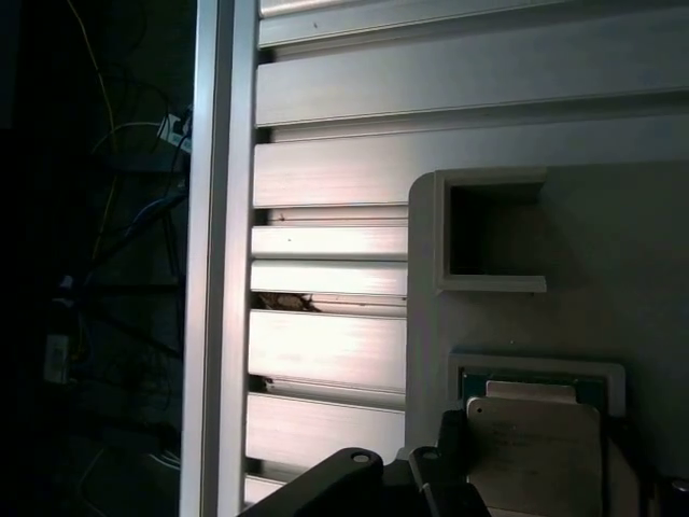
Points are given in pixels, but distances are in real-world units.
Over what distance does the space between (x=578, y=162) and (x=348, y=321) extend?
12.0 cm

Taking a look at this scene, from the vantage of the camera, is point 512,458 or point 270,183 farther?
point 270,183

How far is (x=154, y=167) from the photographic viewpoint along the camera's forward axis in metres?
1.199

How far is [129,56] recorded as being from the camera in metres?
1.203

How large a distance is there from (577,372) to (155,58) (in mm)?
1356

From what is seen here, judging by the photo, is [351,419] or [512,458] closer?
[512,458]

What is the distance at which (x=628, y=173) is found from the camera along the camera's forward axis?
16.2 centimetres

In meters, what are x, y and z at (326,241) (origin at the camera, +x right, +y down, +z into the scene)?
(-0.008, -0.011, 0.207)

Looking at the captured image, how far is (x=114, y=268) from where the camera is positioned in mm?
1226

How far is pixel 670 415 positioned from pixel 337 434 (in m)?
0.133

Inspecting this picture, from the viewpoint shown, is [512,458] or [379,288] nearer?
[512,458]

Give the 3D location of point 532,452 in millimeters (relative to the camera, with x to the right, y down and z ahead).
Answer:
(62, 62, 139)

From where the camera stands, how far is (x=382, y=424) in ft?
0.648

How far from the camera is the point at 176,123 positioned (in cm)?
116.4

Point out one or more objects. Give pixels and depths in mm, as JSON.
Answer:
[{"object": "grey tray", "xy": [626, 260], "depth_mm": 160}, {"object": "cpu", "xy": [533, 453], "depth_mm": 139}]

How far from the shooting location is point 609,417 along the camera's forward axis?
5.75 inches

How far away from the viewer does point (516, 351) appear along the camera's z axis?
0.549 feet

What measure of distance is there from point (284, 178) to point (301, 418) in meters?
0.117
